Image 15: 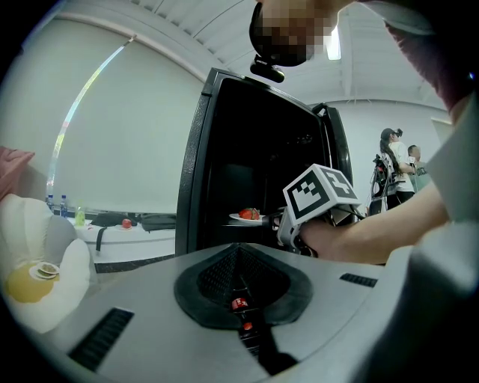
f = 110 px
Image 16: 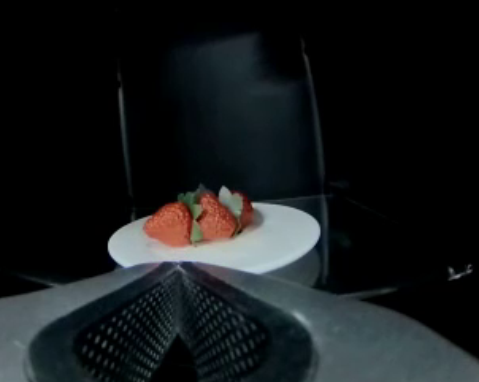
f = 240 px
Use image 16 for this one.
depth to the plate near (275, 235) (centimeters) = 18
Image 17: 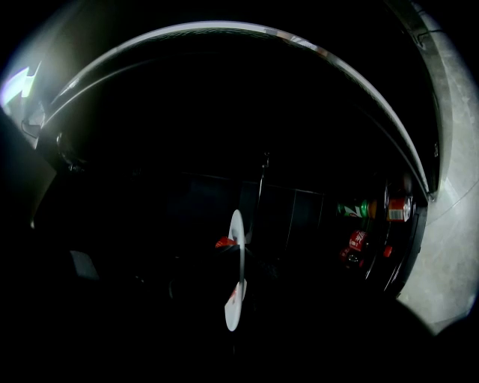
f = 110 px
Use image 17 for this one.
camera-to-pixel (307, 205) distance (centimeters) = 35
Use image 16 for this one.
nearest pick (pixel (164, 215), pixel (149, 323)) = pixel (149, 323)
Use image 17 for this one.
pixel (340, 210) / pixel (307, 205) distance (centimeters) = 15
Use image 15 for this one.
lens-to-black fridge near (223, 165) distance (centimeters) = 50
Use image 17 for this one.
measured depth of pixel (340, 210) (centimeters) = 34
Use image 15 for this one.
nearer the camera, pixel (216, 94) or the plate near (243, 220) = pixel (216, 94)
